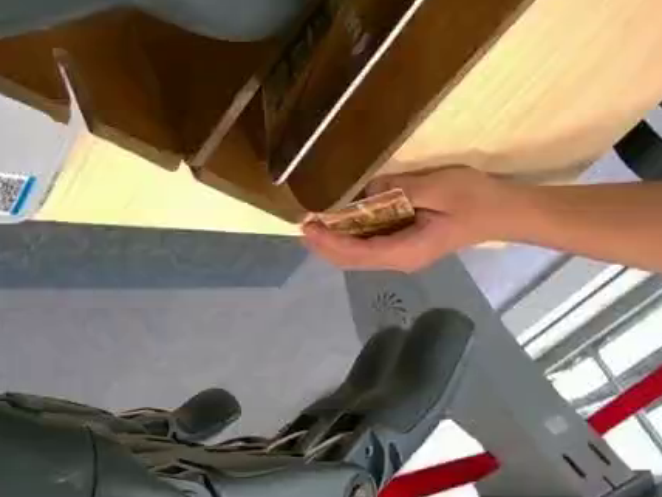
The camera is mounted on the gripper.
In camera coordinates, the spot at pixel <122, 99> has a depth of 0.15 meters.
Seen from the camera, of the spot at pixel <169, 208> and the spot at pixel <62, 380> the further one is the spot at pixel <62, 380>.
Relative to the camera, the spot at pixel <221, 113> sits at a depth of 0.14 meters.
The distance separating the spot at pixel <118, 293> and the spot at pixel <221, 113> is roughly 1.78 meters.
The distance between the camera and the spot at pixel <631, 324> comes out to 4.08 meters.
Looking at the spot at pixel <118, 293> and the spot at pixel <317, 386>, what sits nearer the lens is the spot at pixel <118, 293>.
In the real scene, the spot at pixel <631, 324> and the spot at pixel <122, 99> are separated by 4.37 meters, point to point.
